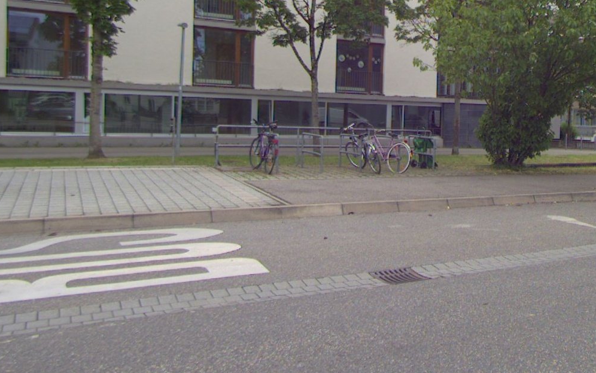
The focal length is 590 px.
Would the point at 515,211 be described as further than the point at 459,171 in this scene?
No

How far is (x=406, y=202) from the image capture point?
959 cm

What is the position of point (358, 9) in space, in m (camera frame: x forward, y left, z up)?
(19.22, -2.01, 5.67)

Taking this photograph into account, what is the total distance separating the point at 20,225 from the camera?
24.9 ft

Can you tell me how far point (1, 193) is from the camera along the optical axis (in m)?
9.06

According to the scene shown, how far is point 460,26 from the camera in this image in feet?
42.6

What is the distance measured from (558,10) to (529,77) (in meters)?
1.64

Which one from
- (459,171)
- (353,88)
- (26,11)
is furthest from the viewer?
(353,88)

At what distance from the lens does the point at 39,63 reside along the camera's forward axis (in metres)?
25.6

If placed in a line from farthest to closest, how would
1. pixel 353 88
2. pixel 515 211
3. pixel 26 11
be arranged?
pixel 353 88 → pixel 26 11 → pixel 515 211

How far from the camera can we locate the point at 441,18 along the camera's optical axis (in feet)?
45.9

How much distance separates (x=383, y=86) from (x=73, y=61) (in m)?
13.6

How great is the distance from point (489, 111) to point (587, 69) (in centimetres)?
265

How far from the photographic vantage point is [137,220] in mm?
8105

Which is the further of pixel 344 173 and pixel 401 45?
pixel 401 45

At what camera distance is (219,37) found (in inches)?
1101

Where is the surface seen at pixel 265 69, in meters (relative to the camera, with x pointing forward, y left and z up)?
(26.14, 1.38, 4.97)

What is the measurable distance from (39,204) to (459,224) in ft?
18.5

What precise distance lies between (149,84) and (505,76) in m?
13.9

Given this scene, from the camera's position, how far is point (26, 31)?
25.2 meters

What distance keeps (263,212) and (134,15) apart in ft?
58.2

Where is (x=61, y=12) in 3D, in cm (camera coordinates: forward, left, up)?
(2323, 875, 633)
